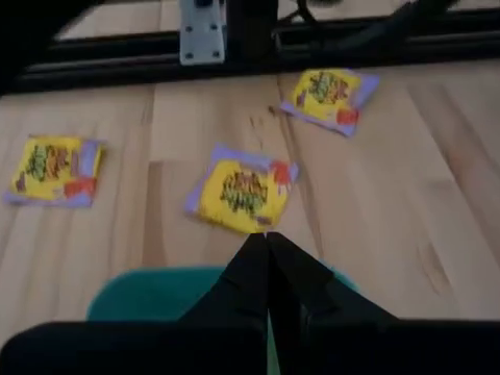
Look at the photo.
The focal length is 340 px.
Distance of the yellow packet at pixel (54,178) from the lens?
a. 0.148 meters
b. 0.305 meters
b
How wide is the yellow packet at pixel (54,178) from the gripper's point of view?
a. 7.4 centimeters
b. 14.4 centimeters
a
